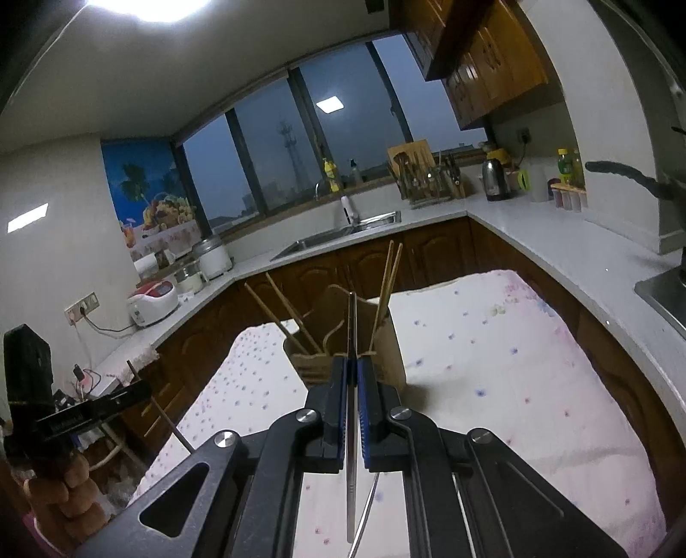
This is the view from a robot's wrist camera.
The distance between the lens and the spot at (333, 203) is one hundred eighty-three centimetres.
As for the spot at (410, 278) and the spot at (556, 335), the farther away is the spot at (410, 278).
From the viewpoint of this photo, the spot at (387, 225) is one hundred thirty-seven centimetres away.
